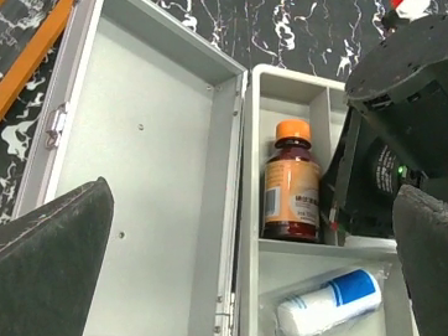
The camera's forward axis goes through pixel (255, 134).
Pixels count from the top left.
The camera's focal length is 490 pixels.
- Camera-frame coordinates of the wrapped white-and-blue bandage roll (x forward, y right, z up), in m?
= (0.361, 0.055, -0.125)
